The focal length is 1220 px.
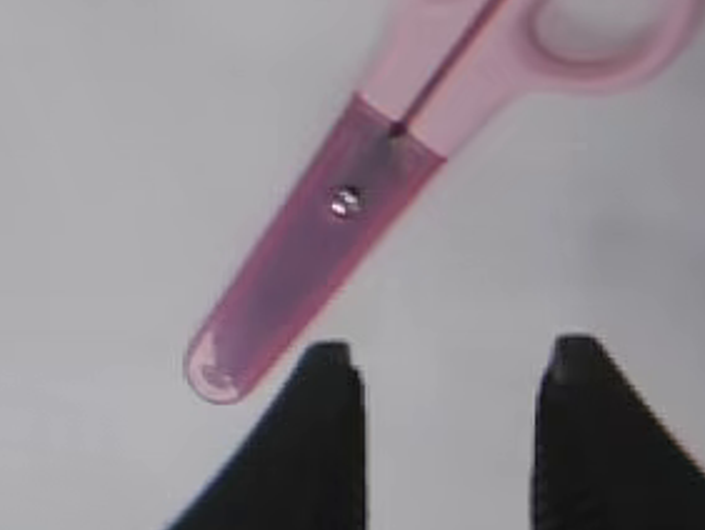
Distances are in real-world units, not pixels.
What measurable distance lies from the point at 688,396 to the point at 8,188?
0.127 metres

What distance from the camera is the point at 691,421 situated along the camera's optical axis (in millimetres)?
212

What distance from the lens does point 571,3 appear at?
0.184 m

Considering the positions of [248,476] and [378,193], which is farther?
[378,193]

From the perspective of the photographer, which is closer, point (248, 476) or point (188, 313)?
point (248, 476)

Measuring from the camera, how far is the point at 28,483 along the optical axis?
262 millimetres

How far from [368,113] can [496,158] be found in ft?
0.073

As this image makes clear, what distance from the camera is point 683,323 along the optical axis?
204 millimetres

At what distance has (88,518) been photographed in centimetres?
26.1

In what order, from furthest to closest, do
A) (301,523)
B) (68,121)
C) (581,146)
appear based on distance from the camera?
(68,121), (581,146), (301,523)

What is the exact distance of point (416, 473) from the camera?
0.767 ft

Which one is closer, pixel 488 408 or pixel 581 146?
pixel 581 146

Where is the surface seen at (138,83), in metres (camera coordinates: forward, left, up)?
(0.213, 0.037, 0.031)

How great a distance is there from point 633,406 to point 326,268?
4.70 inches

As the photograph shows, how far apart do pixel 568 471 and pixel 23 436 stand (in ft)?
0.593

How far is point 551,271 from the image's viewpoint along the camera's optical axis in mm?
207

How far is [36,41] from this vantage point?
0.704 feet

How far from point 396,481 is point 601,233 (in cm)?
6.6

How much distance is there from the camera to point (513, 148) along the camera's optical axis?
198 millimetres

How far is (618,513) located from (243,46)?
0.440 ft

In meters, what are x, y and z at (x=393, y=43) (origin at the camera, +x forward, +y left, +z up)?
(0.195, -0.006, 0.035)

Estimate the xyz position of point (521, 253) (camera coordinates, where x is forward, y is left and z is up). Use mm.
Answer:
(207, -28, 2)

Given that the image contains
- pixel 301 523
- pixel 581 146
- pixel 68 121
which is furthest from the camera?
pixel 68 121
